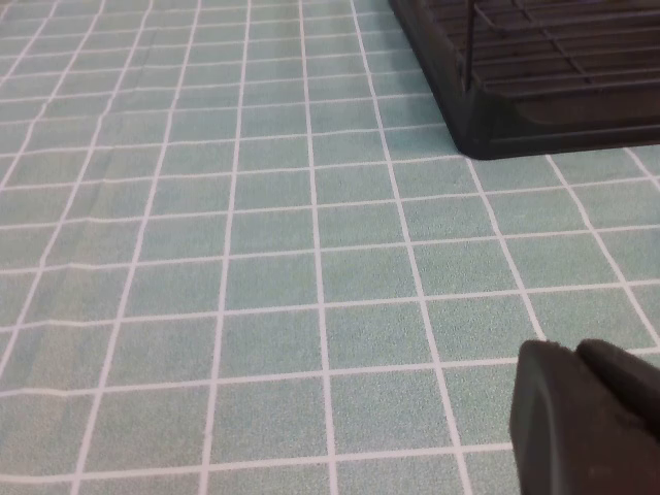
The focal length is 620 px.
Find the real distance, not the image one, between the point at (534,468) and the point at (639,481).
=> 0.4in
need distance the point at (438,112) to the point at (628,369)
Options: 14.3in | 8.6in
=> 14.3in
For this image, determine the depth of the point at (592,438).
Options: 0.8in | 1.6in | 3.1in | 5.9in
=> 3.1in
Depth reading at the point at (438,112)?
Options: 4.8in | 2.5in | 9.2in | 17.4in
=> 17.4in
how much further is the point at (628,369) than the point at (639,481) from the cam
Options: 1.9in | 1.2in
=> 1.2in
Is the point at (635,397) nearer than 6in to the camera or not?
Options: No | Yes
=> Yes
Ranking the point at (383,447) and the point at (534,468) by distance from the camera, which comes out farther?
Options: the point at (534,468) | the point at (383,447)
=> the point at (383,447)
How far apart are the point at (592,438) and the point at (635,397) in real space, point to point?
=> 0.7in
